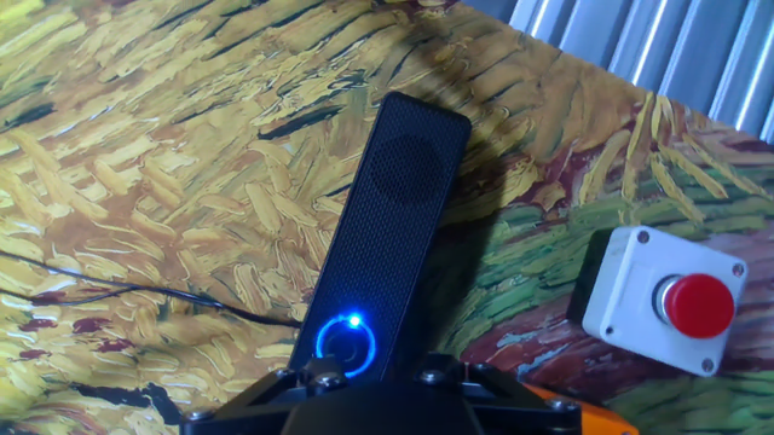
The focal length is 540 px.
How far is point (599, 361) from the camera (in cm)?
37.8
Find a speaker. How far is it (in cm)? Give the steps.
Location: (420, 133)
Endpoints: (337, 228), (424, 258)
Size in the image = √((424 − 337)² + (258 − 228)²) = 92 px
Real size ≈ 5.6 cm
Distance = focal length × real size / size in the image = 540 × 5.6 / 92 = 32.9 cm
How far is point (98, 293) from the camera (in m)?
0.382
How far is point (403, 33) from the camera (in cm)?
39.1
